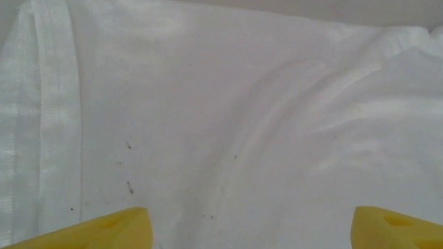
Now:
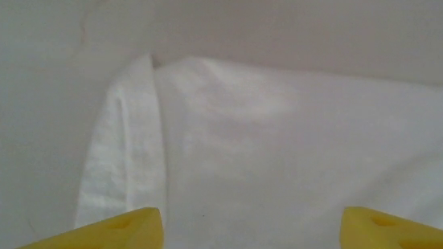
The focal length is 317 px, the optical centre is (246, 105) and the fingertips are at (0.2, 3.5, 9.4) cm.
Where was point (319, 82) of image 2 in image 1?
[209, 12]
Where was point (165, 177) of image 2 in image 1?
[78, 82]
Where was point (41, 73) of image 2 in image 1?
out of view
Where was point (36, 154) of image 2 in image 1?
out of view
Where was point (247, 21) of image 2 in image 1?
out of view
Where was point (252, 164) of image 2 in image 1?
[157, 72]
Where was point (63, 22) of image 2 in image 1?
out of view
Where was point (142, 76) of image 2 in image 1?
out of view
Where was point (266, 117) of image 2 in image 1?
[168, 37]
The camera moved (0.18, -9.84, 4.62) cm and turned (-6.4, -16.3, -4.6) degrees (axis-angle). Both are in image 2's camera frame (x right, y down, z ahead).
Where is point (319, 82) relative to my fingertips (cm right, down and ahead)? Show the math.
Same point in image 1: (209, 12)
Lens distortion: small
Without the rotation = (209, 12) rotated by (6.4, 16.3, 4.6) degrees = (310, -29)
Parallax in y = -29 - 82 = -111 px
Pixels from centre = -29 - 105 = -134 px
Depth = (focal length * move down - pixels from centre * move ahead) / parallax = (317 * (-9.84) - (-134) * 4.62) / (-111) = (-3119.28 - (-619.08)) / (-111) = -2500.2 / (-111) = 22.5 cm
Right of the camera = (x - centre x) * depth / focal length = (319 - 246) * 22.5 / 317 = 5.2 cm
Down from the camera = (y - centre y) * depth / focal length = (82 - 105) * 22.5 / 317 = -1.6 cm
Offset = (right, down, depth) - fingertips = (5.2, -1.6, 22.5) - (0.2, 3.5, 9.4) = (5.0, -5.1, 13.1) cm
Between the fingers? no
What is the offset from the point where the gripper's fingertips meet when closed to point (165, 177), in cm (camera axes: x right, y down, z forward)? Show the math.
Same point in image 1: (78, 82)
Lens distortion: small
Without the rotation = (78, 82) rotated by (6.4, 16.3, 4.6) degrees = (183, 41)
Parallax in y = 41 - 177 = -136 px
Pixels from centre = 41 - 105 = -64 px
Depth = (focal length * move down - pixels from centre * move ahead) / parallax = (317 * (-9.84) - (-64) * 4.62) / (-136) = (-3119.28 - (-295.68)) / (-136) = -2823.6 / (-136) = 20.8 cm
Right of the camera = (x - centre x) * depth / focal length = (165 - 246) * 20.8 / 317 = -5.3 cm
Down from the camera = (y - centre y) * depth / focal length = (177 - 105) * 20.8 / 317 = 4.7 cm
Offset = (right, down, depth) - fingertips = (-5.3, 4.7, 20.8) - (0.2, 3.5, 9.4) = (-5.5, 1.2, 11.4) cm
Between the fingers? no
